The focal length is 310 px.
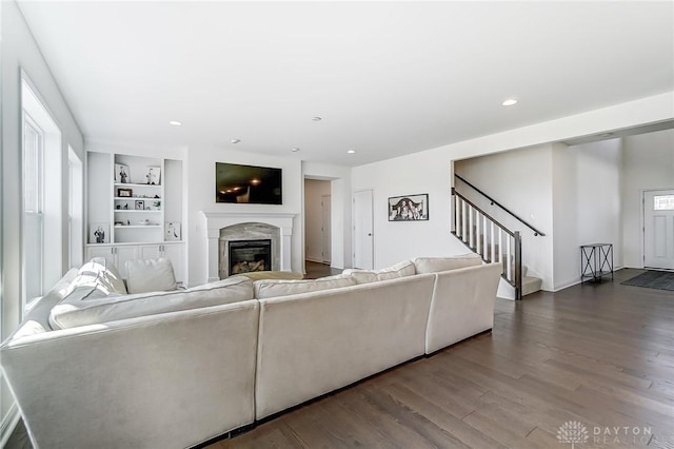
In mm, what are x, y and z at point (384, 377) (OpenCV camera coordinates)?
(364, 1164, 2332)

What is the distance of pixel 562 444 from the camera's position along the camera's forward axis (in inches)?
64.4

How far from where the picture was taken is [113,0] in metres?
1.92

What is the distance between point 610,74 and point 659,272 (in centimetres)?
637

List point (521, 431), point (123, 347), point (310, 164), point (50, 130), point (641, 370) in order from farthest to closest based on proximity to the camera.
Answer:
point (310, 164) → point (50, 130) → point (641, 370) → point (521, 431) → point (123, 347)

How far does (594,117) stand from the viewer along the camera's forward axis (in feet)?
12.9

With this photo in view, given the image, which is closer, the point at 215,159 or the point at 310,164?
the point at 215,159

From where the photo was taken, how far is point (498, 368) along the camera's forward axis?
8.07 ft

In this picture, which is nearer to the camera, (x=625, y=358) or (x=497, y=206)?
(x=625, y=358)

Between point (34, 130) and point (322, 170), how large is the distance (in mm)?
5196

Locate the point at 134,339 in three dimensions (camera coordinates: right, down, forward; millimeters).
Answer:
(-902, 513, 1365)

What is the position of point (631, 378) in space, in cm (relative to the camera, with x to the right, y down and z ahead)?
(218, 114, 227)

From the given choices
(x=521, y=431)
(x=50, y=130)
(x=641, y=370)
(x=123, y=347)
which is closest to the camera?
(x=123, y=347)

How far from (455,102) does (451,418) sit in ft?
10.6

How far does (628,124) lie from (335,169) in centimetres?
531

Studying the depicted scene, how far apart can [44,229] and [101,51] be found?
1.87 meters

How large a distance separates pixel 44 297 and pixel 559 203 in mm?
6569

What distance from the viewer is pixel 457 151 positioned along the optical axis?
558 centimetres

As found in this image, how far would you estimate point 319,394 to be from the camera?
2.01m

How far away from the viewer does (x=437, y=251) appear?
238 inches

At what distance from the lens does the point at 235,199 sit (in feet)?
20.1

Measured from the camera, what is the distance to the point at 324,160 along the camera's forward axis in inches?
278

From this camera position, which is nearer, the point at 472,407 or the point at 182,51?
the point at 472,407
